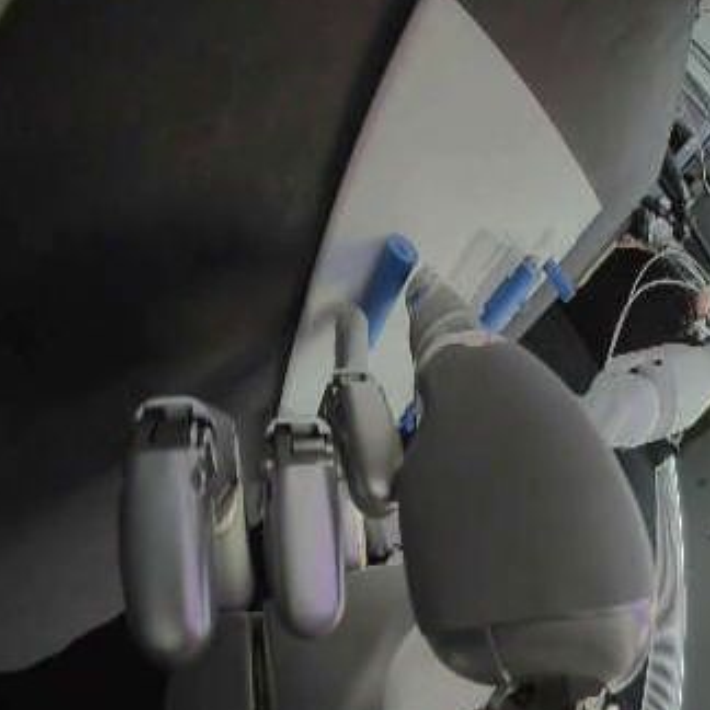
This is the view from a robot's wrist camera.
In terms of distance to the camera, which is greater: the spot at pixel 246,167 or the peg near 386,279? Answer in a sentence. Checking the spot at pixel 246,167 against the peg near 386,279, the farther from the camera turns out to be the peg near 386,279.
